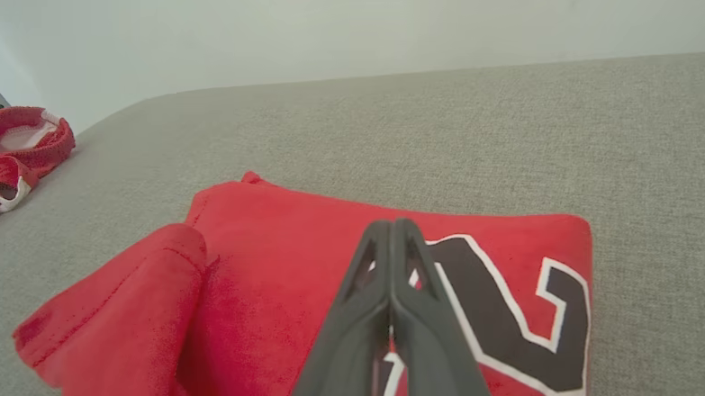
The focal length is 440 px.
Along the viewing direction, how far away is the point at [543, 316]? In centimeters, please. 12.5cm, roughly.
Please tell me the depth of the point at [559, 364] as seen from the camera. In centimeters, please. It's 11.6cm away.
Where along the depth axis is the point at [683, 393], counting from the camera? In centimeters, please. It's roughly 12.0cm from the lens.
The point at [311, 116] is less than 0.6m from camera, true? Yes
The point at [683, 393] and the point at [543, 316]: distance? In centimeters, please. I'd say 5.1cm.
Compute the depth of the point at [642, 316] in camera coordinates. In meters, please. About 0.142m from the camera.
